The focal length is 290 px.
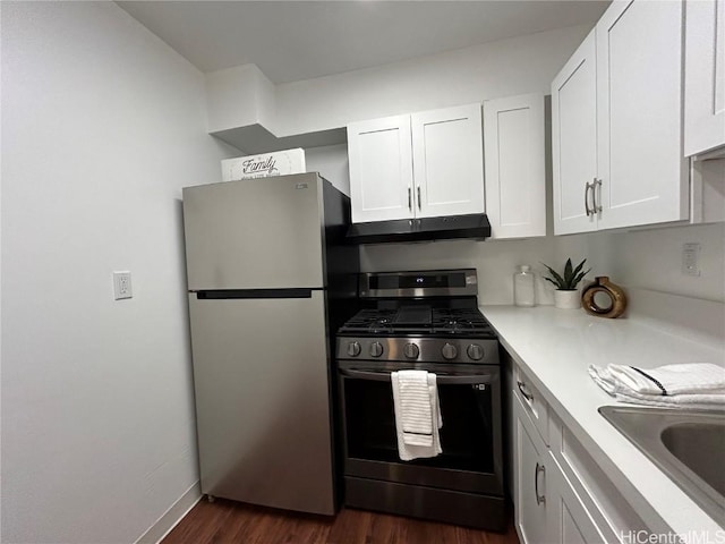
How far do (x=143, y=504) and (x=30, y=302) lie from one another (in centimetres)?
104

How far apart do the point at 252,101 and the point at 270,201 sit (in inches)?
33.2

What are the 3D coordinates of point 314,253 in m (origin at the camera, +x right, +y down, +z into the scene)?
(-0.23, -0.09, 1.41)

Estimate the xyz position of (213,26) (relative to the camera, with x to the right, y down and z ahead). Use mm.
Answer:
(-766, -1262, 1501)

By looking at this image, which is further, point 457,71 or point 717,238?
point 457,71

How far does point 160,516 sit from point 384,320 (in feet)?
4.80

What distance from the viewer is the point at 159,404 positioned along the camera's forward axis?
1454mm

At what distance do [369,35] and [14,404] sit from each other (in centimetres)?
220

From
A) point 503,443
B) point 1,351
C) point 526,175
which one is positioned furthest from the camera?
point 526,175

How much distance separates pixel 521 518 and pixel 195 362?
5.56ft

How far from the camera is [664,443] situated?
60 cm

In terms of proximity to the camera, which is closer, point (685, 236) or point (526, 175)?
point (685, 236)

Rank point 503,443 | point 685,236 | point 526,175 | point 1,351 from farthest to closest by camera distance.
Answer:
point 526,175
point 503,443
point 685,236
point 1,351

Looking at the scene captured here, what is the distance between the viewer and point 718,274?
1.01 meters

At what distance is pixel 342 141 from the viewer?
2.16 meters

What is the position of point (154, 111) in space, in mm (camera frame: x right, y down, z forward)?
(-1083, -835, 1521)

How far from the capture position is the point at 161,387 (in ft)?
4.82

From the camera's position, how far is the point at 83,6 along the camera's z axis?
47.4 inches

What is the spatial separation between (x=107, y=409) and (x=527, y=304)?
2.25 meters

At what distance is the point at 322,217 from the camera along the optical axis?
1432 mm

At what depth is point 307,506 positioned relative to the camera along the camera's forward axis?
1480 mm

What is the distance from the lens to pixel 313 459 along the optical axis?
1.46 metres

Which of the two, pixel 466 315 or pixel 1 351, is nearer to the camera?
pixel 1 351
